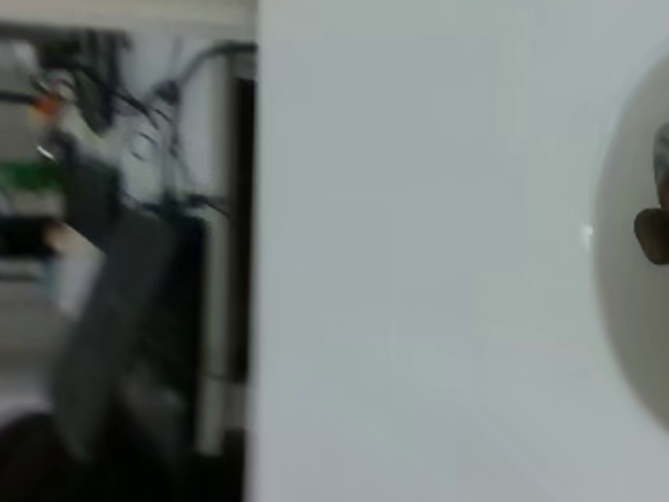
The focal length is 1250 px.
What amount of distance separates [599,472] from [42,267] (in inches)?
80.23

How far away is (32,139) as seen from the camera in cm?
264.6

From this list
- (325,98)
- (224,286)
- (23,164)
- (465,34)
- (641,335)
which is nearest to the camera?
(641,335)

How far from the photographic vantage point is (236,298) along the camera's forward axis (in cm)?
125.6

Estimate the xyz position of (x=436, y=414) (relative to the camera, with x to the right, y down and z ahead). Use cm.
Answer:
(4.5, 7.2, 55.0)

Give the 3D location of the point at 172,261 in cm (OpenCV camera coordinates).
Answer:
(-15.9, 1.0, 125.8)

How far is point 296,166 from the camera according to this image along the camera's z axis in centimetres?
74.1

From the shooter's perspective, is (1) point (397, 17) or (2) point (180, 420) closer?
(1) point (397, 17)

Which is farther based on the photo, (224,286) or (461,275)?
(224,286)

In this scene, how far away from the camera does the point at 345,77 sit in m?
0.657

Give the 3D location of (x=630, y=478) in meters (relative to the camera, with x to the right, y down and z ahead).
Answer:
(0.096, 0.074, 0.402)

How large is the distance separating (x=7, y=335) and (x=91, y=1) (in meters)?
2.105

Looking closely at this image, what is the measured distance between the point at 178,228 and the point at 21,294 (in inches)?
63.62

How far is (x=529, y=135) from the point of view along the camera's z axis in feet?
1.521

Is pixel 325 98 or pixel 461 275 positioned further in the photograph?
pixel 325 98

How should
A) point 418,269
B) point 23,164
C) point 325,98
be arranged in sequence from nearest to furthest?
1. point 418,269
2. point 325,98
3. point 23,164

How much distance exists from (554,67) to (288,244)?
33.5 centimetres

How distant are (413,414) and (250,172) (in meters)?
0.703

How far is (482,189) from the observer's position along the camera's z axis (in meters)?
0.503

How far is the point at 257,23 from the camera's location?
0.833 metres

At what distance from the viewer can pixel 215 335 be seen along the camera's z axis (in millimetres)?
1254

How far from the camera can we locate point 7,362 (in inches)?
110.64

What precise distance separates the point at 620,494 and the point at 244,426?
893 millimetres
